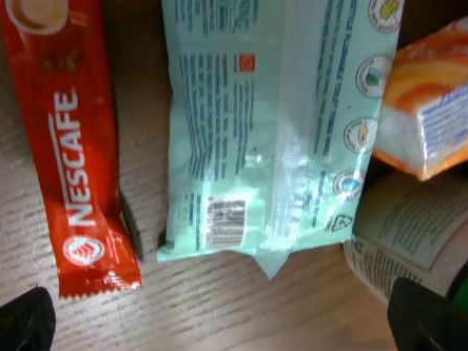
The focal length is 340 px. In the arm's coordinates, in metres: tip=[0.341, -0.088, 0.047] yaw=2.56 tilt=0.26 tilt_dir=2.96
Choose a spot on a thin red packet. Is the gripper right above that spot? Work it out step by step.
Thin red packet: at (52, 27)
Where the gripper would land: (188, 246)
Gap right in the picture: about -0.039 m
Gap up in the picture: about 0.076 m
Picture right, in the arm's axes = (cos(yaw), sin(yaw)) = (cos(2.56), sin(2.56)) = (-0.836, 0.549)
Picture up, in the arm's axes = (-sin(yaw), cos(yaw)) = (-0.549, -0.836)
Move = gap right * picture right + gap up * picture up = -0.039 * (-0.836, 0.549) + 0.076 * (-0.549, -0.836) = (-0.009, -0.085) m
New position = tip + move = (0.341, -0.088) + (-0.009, -0.085) = (0.332, -0.173) m
Length of the move = sqrt((-0.009)^2 + (-0.085)^2) = 0.085 m
Lined up (within 0.02 m)? 0.085 >= 0.02, so no
